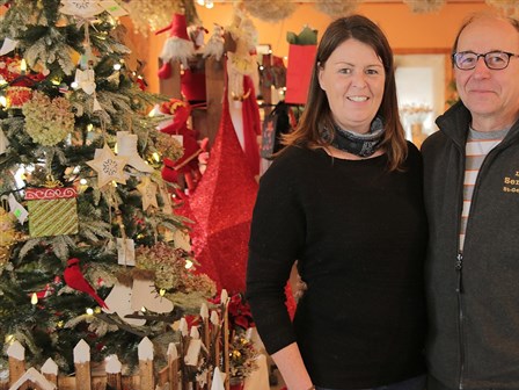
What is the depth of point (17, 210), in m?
2.189
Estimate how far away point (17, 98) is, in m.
2.186
